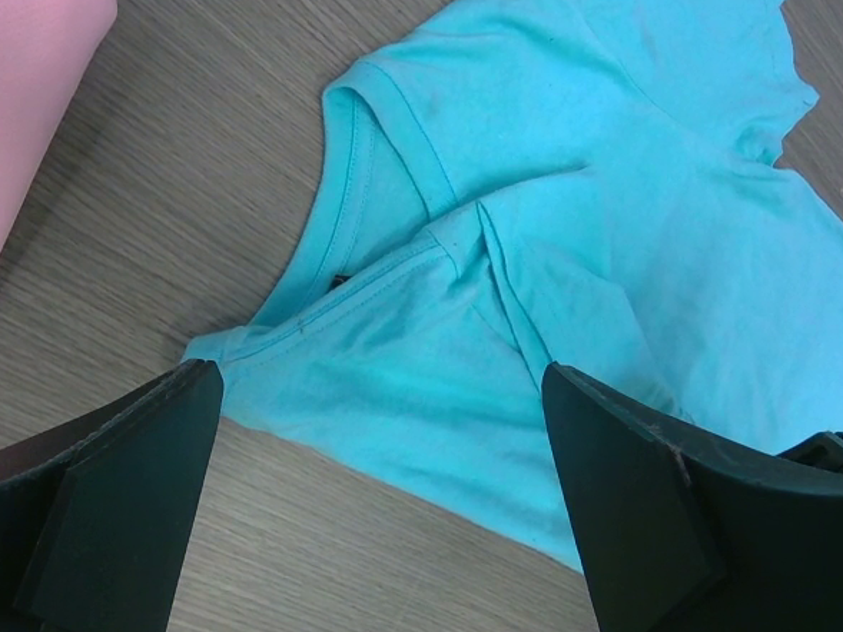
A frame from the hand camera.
end effector lateral offset to the cloth at <553, 186>	9cm to the right
TCP advance needed to reach the cloth at <553, 186>	15cm
